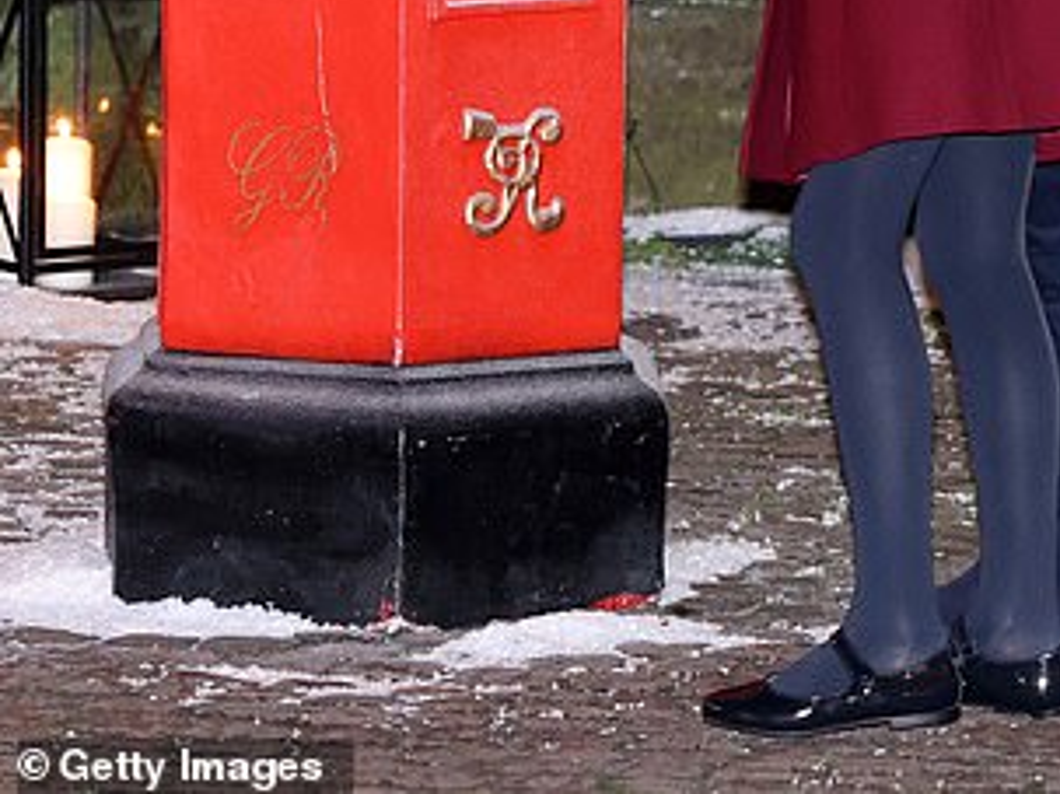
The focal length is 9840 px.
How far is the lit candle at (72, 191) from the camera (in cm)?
1606.2
